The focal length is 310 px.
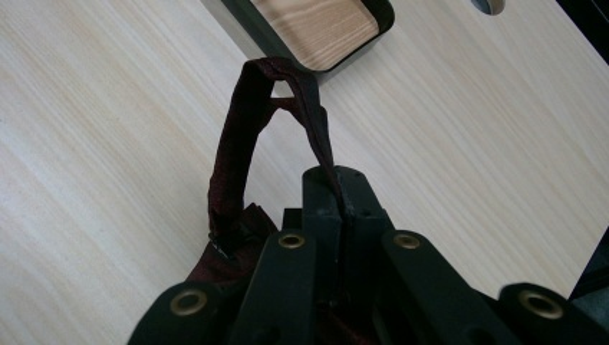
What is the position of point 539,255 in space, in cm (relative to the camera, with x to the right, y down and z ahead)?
(20.8, 7.3, 27.4)

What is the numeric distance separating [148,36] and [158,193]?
0.111 metres

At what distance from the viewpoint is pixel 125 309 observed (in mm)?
179

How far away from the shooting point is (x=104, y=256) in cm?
18.2

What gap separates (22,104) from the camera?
7.37 inches

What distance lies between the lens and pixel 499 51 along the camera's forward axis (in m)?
0.312

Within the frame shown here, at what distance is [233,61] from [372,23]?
4.80 inches

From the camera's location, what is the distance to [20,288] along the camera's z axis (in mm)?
168

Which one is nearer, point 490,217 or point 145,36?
point 145,36

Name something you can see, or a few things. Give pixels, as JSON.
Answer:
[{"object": "dark maroon fabric strap", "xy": [237, 135]}]

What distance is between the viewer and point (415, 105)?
0.268 meters

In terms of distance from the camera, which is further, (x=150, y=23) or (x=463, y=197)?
(x=463, y=197)

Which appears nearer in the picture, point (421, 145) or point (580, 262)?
point (421, 145)

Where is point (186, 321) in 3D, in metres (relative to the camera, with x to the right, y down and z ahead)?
(-0.020, 0.025, 0.053)

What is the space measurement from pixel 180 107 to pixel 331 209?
0.168 metres

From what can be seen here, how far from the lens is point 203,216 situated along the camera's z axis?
202 mm

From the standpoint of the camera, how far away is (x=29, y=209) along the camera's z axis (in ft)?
0.579

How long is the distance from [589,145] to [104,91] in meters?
0.442
